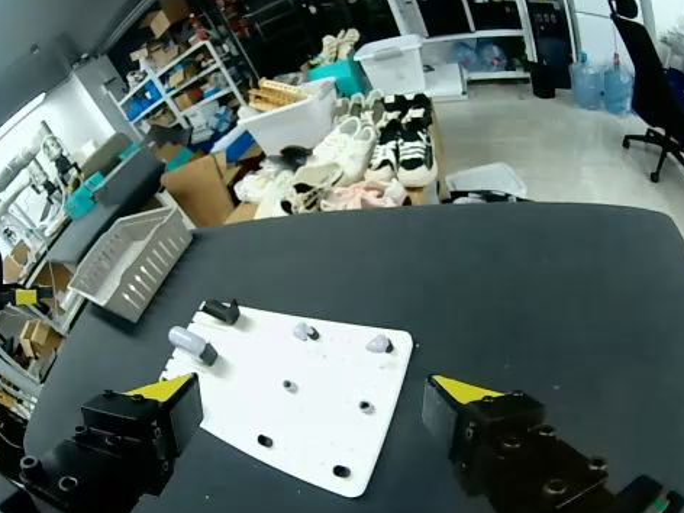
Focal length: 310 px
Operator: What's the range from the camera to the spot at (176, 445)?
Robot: around 7.5 centimetres
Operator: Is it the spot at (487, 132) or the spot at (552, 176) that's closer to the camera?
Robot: the spot at (552, 176)
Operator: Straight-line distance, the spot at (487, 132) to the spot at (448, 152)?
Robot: around 39.3 centimetres
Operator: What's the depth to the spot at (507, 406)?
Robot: around 7.4 centimetres
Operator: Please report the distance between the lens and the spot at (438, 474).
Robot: around 18.6 centimetres
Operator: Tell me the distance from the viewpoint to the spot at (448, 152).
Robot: around 185.0 centimetres
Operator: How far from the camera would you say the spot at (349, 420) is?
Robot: around 23.7 centimetres
